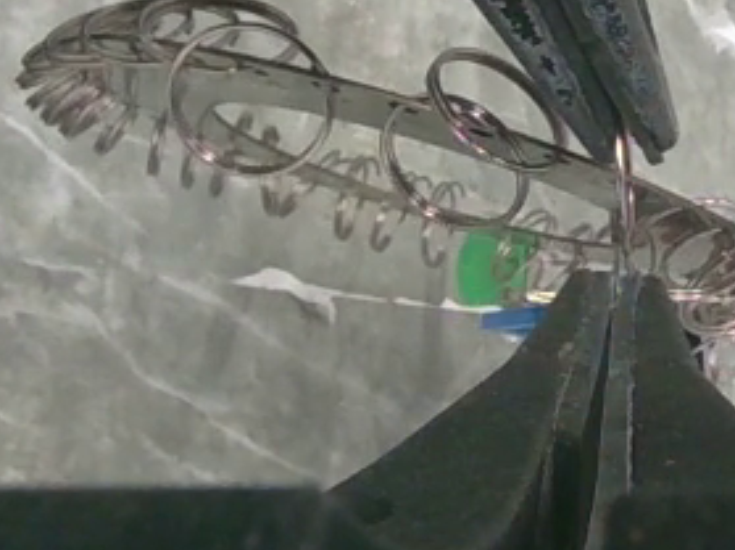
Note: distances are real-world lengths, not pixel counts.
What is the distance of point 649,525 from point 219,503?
0.50 inches

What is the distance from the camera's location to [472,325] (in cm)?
38.8

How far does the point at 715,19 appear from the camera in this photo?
405 mm

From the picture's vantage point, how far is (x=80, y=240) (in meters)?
0.370

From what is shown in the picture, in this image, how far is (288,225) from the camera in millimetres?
380

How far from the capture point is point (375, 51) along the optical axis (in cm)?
38.5

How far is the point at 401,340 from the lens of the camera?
0.383m

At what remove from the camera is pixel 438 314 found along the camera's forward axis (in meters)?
0.386

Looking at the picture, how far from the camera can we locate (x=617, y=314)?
0.123 meters

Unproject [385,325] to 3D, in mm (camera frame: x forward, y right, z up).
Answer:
(383, 7, -16)

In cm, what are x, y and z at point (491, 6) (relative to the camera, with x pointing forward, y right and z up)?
(12.9, 1.4, 3.1)

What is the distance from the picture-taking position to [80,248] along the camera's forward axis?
1.213ft

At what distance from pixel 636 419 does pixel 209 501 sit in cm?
6.1

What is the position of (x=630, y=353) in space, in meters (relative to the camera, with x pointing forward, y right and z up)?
(0.109, 0.025, -0.008)

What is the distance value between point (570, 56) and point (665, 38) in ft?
0.941
